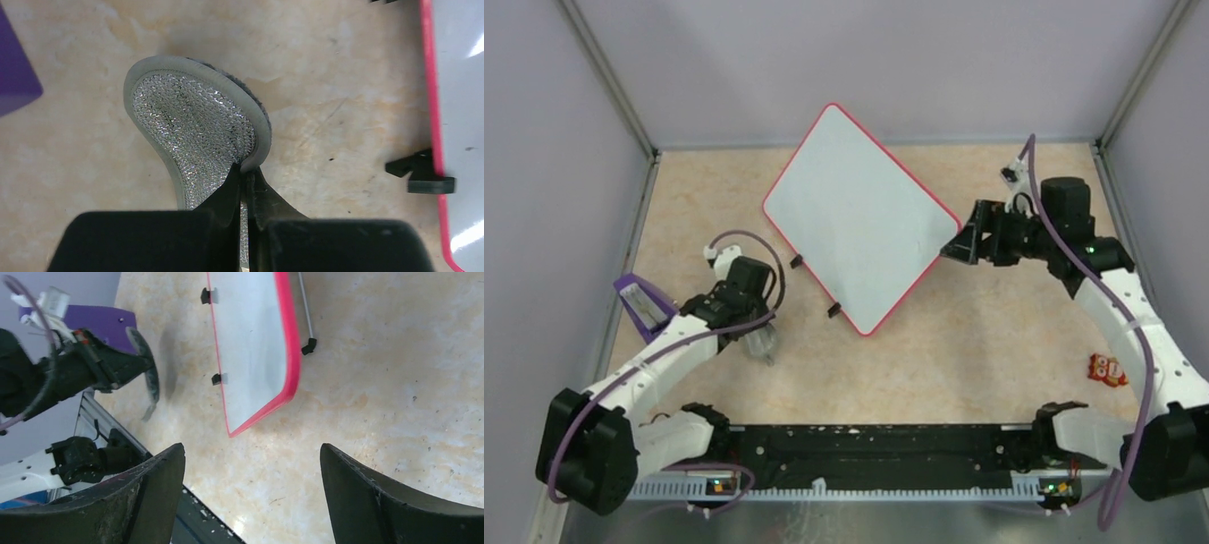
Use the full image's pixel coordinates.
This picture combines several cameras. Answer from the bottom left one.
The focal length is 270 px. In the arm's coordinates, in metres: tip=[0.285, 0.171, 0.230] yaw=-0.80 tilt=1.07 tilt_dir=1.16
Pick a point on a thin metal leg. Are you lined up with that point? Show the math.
Thin metal leg: at (307, 313)
Going straight down, the gripper lands at: (356, 439)
Offset right in the image ≈ -0.060 m
Offset up in the image ≈ 0.171 m
Image right, in the arm's axes = (cos(yaw), sin(yaw)) = (cos(-0.80), sin(-0.80)) = (0.697, -0.717)
Image up, in the arm's axes = (-sin(yaw), cos(yaw)) = (0.717, 0.697)
Move = offset right × image right + offset up × image up = -0.060 × (0.697, -0.717) + 0.171 × (0.717, 0.697) = (0.081, 0.162) m
Goal = tip + move = (0.285, 0.171) + (0.081, 0.162) = (0.366, 0.333) m
Distance to move = √(0.081² + 0.162²) = 0.181 m
Lined up (within 0.02 m)? 0.181 ≥ 0.02, so no
